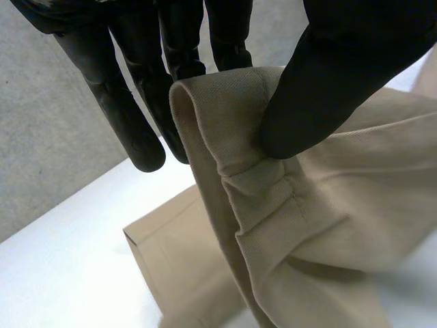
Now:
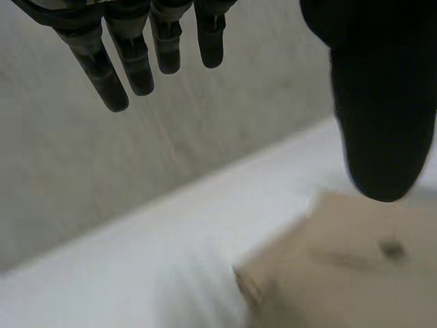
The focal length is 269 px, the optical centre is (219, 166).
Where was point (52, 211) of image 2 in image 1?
[2, 202]
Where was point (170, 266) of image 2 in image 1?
[130, 221]
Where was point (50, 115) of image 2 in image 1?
out of view
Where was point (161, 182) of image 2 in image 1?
[104, 159]
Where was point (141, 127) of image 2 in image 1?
[75, 112]
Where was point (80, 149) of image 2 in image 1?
[19, 140]
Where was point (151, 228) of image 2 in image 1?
[105, 198]
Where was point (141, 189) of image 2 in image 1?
[86, 168]
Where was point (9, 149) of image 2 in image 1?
out of view
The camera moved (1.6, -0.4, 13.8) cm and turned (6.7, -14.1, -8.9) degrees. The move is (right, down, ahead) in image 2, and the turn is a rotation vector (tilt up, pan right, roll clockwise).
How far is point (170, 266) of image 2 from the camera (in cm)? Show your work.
Same point in image 1: (130, 221)
Lens distortion: small
Corrected for the turn = (130, 221) rotated by (-6.7, 14.1, 8.9) degrees = (188, 242)
Shift in y = 242 - 266 = -24 px
Pixels from centre = 242 - 166 = 76 px
Depth = (focal length * move down - pixels from centre * move ahead) / shift = (269 * (-0.4) - 76 * 13.8) / (-24) = (-107.6 - 1048.8) / (-24) = -1156.4 / (-24) = 48.2 cm
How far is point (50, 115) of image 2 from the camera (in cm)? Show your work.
Same point in image 1: out of view, so can't triangulate
Estimated depth ≈ 60.1 cm
